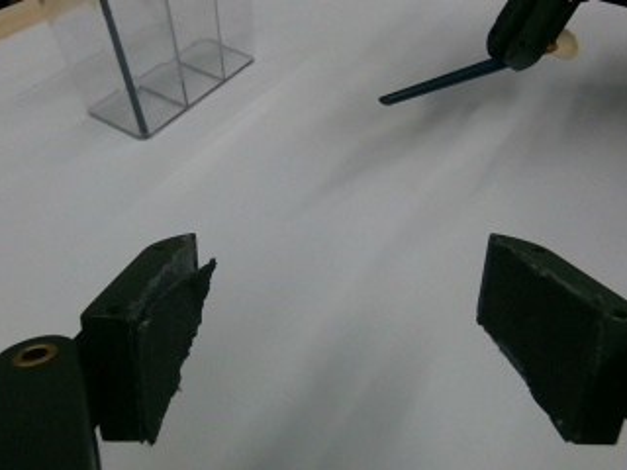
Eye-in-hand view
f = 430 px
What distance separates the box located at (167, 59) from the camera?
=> approx. 10.3 inches
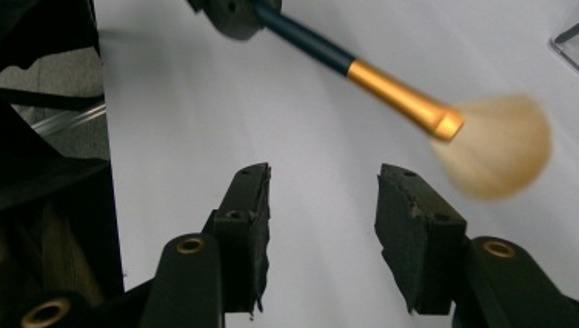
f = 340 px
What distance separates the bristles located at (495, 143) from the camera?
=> approx. 3.1 inches
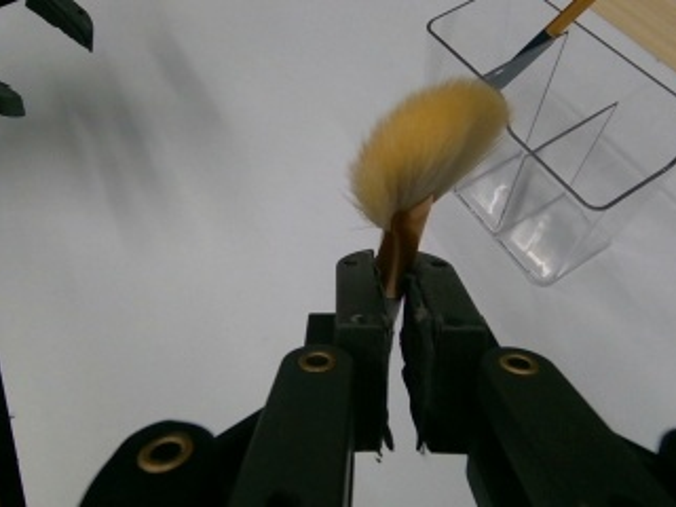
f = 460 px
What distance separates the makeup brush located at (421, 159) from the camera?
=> approx. 3.6 inches
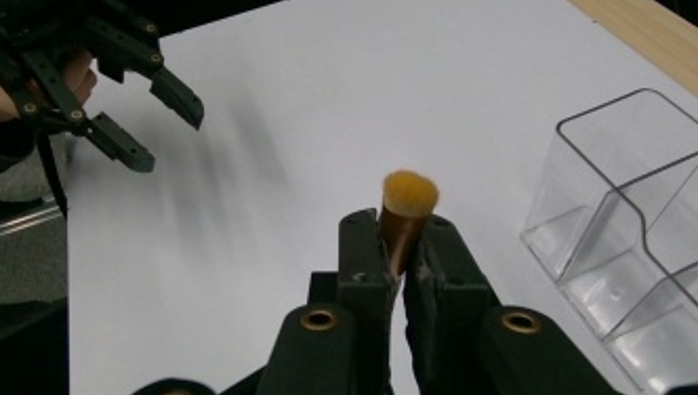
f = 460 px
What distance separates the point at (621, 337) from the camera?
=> approx. 9.5 inches
